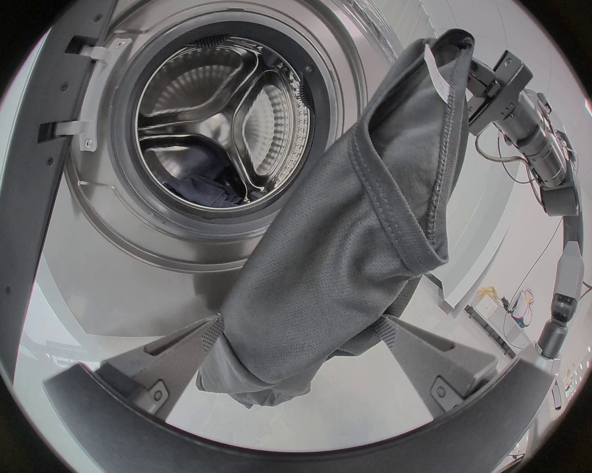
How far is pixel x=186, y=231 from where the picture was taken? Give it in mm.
About 198 mm from the camera.

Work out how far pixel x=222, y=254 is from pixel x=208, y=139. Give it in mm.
I'd say 313 mm.

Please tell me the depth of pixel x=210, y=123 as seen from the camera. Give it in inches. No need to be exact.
The camera is 13 in from pixel x=210, y=123.

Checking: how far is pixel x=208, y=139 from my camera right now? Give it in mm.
The camera is 349 mm from pixel x=208, y=139.

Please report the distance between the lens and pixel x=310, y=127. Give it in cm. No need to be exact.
It's 28 cm away.

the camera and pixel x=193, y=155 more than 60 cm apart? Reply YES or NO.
NO

